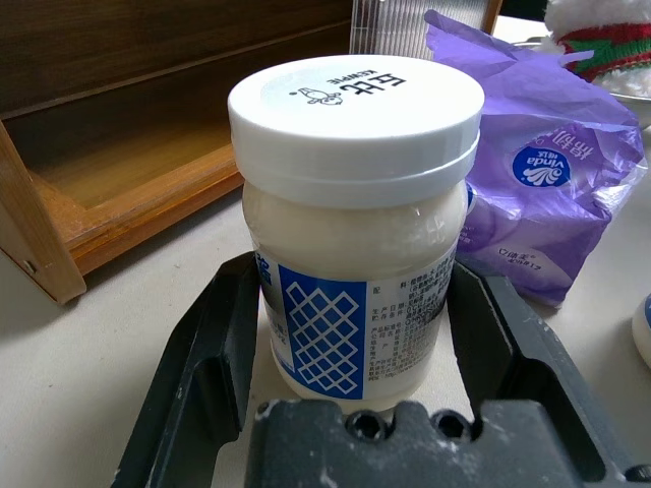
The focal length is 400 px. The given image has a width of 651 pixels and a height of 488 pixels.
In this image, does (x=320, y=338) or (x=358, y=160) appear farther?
(x=320, y=338)

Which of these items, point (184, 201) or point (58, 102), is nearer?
point (184, 201)

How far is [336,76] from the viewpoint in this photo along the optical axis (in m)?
0.093

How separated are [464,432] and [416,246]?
34 millimetres

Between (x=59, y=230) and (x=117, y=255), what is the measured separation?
0.097 ft

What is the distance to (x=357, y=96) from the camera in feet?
0.270

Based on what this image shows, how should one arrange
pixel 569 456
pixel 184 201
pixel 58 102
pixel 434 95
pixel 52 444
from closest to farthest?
1. pixel 569 456
2. pixel 434 95
3. pixel 52 444
4. pixel 184 201
5. pixel 58 102

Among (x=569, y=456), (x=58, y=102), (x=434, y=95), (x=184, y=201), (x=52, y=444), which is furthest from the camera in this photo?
(x=58, y=102)

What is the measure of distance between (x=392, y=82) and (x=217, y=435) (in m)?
0.083

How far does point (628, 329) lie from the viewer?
0.504ft

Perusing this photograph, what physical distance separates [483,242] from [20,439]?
172mm

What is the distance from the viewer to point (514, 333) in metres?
0.074

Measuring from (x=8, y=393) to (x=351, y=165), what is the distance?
143 mm

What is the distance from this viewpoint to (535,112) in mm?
168

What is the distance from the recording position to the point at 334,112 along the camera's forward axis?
7.5cm

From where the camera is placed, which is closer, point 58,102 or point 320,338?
point 320,338

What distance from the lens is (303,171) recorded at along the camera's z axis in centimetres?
7.0

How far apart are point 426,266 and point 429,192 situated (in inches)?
0.70

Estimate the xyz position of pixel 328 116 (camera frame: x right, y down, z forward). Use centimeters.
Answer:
(0.0, -2.4, 7.3)

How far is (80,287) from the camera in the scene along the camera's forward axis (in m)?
0.157

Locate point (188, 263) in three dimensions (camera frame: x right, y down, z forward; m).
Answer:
(-0.063, 0.008, 0.182)

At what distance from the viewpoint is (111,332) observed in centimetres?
15.1

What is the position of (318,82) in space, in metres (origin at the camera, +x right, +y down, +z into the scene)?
(-0.002, -0.037, 0.090)
